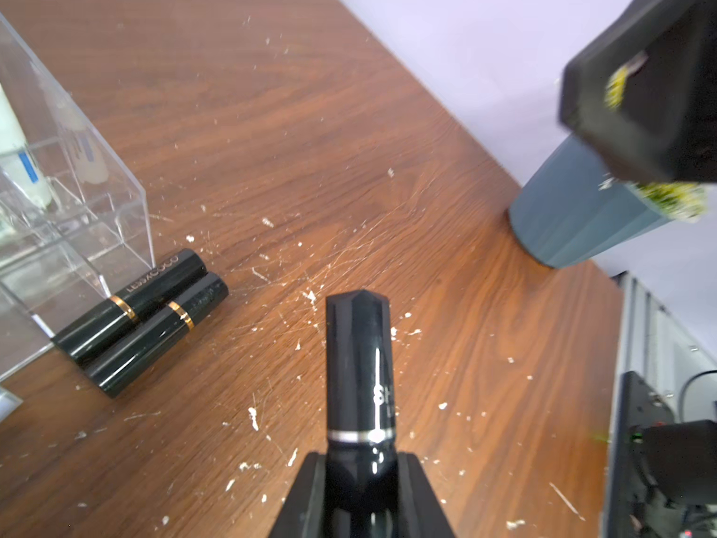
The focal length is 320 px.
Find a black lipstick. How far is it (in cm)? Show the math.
Position in the image: (126, 360)
Opposite edges: (148, 320), (170, 346)
Apparent size = sqrt((170 - 148)**2 + (346 - 320)**2) = 34 px
Physical size ~ 1.8 cm
Distance = focal length * physical size / apparent size = 320 * 1.8 / 34 = 16.9 cm
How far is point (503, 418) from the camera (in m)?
0.272
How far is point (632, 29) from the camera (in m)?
0.088
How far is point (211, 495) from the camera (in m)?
0.164
